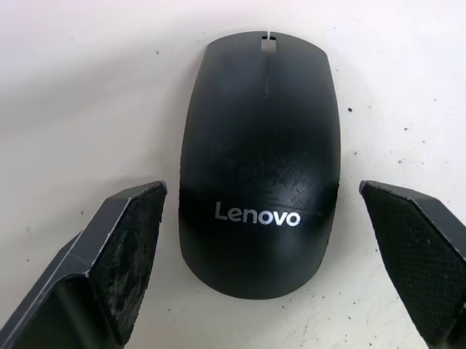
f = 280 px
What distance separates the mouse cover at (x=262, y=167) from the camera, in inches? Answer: 3.6 inches
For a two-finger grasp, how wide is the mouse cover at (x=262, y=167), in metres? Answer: 0.057 metres
